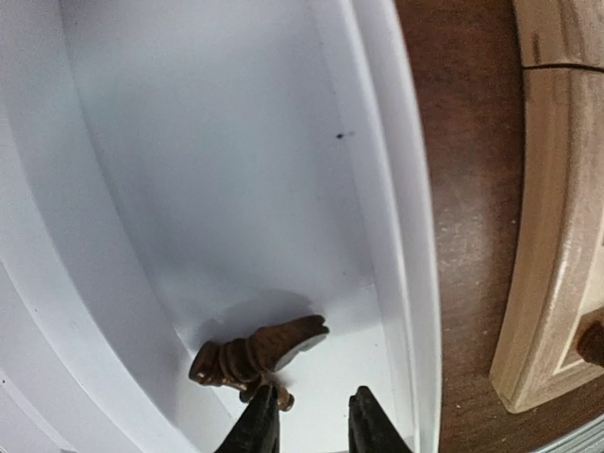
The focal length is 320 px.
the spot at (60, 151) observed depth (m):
0.07
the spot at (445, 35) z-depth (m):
0.08
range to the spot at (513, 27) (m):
0.07
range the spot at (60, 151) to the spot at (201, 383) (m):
0.09
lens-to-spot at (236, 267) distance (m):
0.10
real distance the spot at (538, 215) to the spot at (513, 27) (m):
0.06
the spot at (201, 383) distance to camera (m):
0.10
